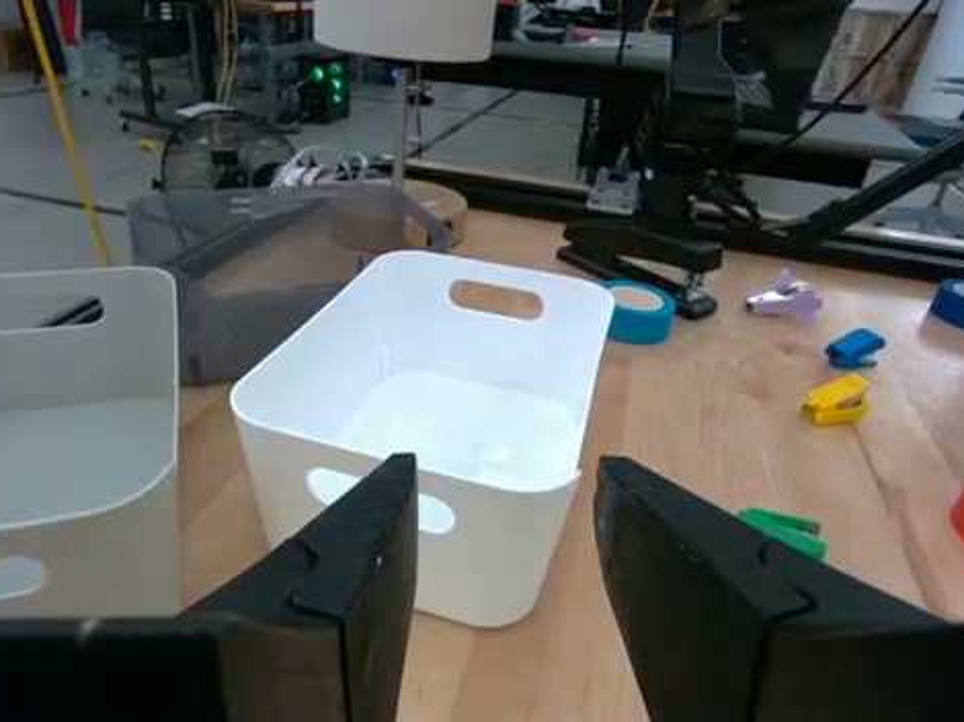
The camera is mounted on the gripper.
Input: Which half of the frame is the worse place to drop a tool that must not touch the yellow stapler, left or right?
1) right
2) left
Output: 1
Input: Suppose the left side of the image were blacked out. Would the yellow stapler be hidden?
1) no
2) yes
Output: 1
